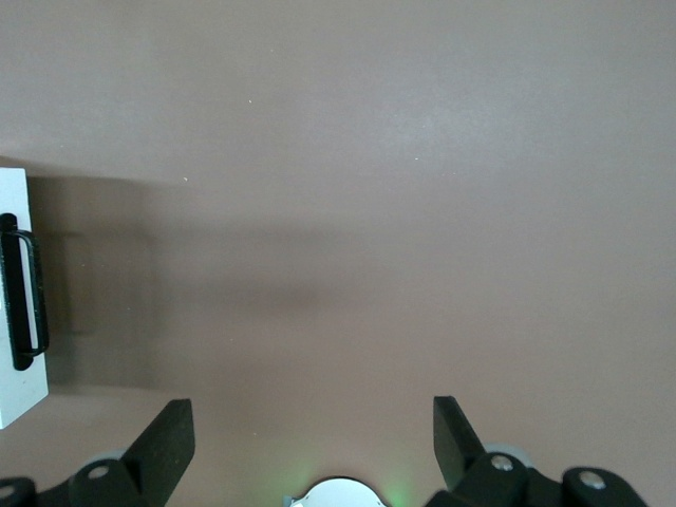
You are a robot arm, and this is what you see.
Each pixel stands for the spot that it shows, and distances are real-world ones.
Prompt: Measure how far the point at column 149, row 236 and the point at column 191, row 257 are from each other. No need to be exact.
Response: about 0.08 m

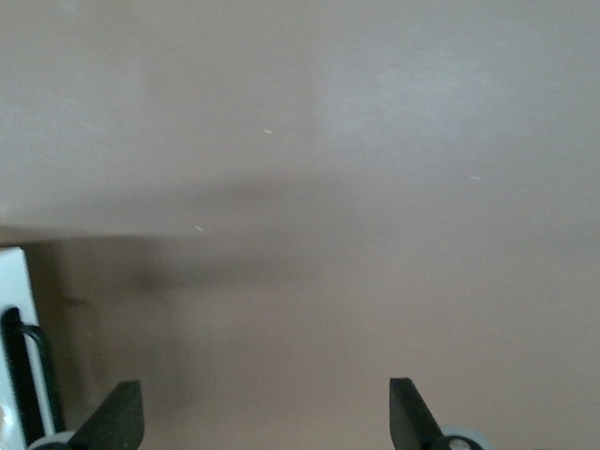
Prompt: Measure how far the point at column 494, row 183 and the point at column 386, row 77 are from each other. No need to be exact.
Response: about 0.18 m

